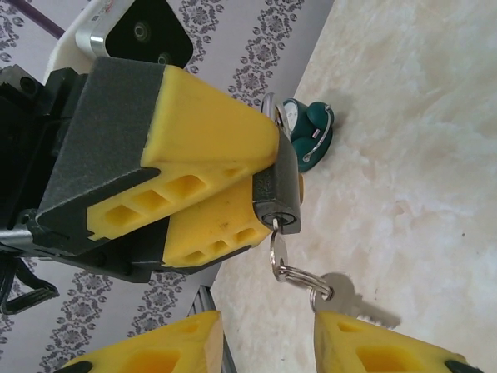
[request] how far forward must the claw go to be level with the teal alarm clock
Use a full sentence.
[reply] The teal alarm clock lies ahead of the gripper tips, along the gripper axis, by 0.324 m.
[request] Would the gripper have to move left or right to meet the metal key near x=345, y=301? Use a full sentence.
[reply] The lateral correction needed for the metal key near x=345, y=301 is to the right.
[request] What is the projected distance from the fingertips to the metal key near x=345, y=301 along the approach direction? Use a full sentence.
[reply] The along-axis distance from the fingertips to the metal key near x=345, y=301 works out to 0.150 m.
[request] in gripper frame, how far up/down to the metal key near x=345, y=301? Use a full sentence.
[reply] In the tool frame, the vertical correction needed to align with the metal key near x=345, y=301 is 0.129 m down.
